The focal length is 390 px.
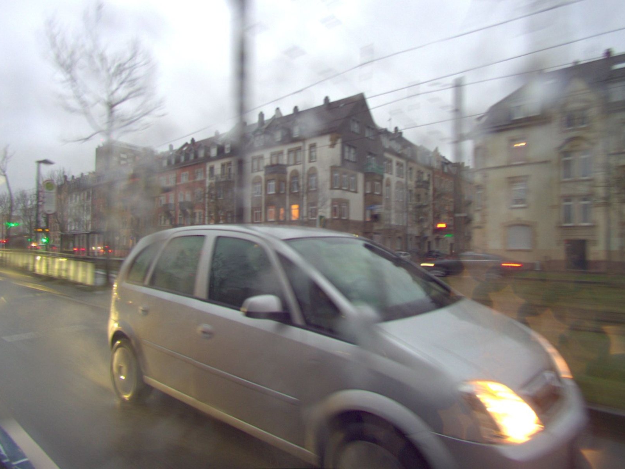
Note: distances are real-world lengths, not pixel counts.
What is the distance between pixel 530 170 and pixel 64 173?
49.4 m

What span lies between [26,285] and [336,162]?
37.1 m

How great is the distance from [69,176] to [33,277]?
36.3m

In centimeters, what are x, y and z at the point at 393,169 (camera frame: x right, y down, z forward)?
(1153, -900, 5632)

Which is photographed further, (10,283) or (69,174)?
(69,174)

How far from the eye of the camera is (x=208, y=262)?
3409mm

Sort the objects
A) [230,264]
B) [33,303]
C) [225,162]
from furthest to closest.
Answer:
[225,162] > [33,303] > [230,264]

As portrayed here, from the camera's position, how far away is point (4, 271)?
1717 cm

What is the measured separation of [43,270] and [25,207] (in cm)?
4697

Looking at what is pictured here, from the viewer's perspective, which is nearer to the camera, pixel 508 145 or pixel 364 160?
pixel 508 145

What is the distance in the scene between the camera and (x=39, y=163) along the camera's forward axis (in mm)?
15202

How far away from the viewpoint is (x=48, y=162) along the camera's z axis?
15.5 meters

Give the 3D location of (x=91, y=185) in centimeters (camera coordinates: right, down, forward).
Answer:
(-2744, -597, 4741)

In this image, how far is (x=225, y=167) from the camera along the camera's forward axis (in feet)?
194

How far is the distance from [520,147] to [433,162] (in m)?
34.3

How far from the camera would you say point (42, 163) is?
1527 cm

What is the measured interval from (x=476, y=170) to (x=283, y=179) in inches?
924

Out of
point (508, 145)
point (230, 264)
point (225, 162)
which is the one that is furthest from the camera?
point (225, 162)

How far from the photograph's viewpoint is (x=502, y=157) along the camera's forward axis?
34427 millimetres

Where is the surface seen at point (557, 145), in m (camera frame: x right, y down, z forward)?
(19.48, -6.92, 31.80)

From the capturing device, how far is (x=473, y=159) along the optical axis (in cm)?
3700

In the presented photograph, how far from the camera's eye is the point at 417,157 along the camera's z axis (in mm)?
30230

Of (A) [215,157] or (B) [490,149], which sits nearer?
(B) [490,149]
